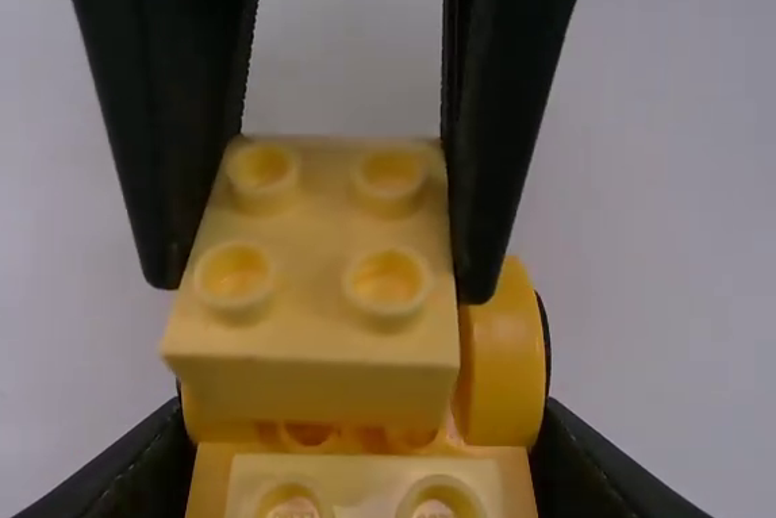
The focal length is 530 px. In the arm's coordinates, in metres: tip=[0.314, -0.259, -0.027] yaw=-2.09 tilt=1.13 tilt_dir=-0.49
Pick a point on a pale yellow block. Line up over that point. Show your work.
Pale yellow block: pixel (367, 513)
Spot straight below the gripper: (357, 427)
Error right in the image ≈ 0.003 m
Error up in the image ≈ -0.019 m
Image right, in the arm's axes = (cos(yaw), sin(yaw)) = (cos(-2.09), sin(-2.09)) = (-0.496, -0.868)
Image up, in the arm's axes = (-sin(yaw), cos(yaw)) = (0.868, -0.496)
Move = error right × image right + error up × image up = 0.003 × (-0.496, -0.868) + (-0.019) × (0.868, -0.496) = (-0.018, 0.007) m
Goal = tip + move = (0.314, -0.259) + (-0.018, 0.007) = (0.296, -0.252) m
Length of the move = √((-0.018)² + 0.007²) = 0.019 m
Lined up already (within 0.02 m)? 0.019 < 0.02, so yes
